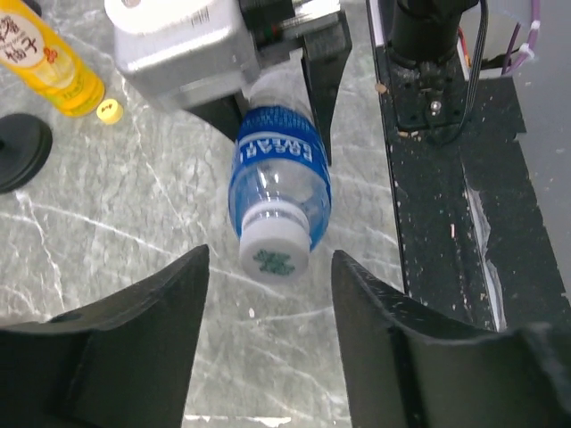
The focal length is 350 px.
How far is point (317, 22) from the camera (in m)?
0.153
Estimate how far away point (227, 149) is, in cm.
38.4
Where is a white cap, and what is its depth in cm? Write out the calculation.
Location: (274, 242)
Edge pixels: (274, 201), (274, 283)
Span in pixels = 283 - 201 = 82 px
Real span ≈ 3.5 cm
Distance from the camera = focal length · real span / span in pixels = 350 · 3.5 / 82 = 14.9 cm
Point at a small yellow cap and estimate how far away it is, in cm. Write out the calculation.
Location: (110, 111)
Edge pixels: (101, 120), (118, 103)
Span in pixels = √((118 - 101)² + (120 - 103)²) = 24 px
Real span ≈ 3.0 cm
Distance from the camera = focal length · real span / span in pixels = 350 · 3.0 / 24 = 43.8 cm
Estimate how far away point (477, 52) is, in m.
0.288
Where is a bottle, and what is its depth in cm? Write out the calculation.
Location: (34, 53)
Edge pixels: (23, 80), (62, 39)
Span in pixels = √((62 - 23)² + (80 - 39)²) = 57 px
Real span ≈ 6.2 cm
Distance from the camera = focal length · real span / span in pixels = 350 · 6.2 / 57 = 38.1 cm
